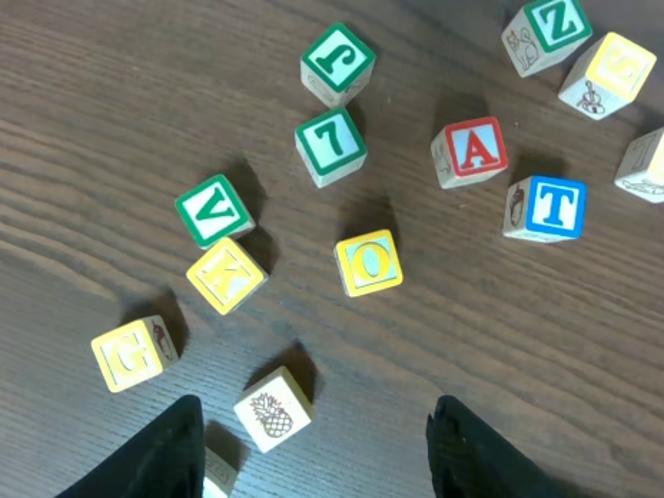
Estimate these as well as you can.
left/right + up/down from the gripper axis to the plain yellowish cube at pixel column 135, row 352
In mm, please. left by 91 mm / down by 77 mm
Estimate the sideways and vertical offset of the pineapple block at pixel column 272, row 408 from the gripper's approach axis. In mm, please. left by 20 mm / down by 102 mm
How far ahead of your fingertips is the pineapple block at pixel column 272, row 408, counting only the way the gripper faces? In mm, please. around 109 mm
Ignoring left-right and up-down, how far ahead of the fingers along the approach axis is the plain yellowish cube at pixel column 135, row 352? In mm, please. around 123 mm
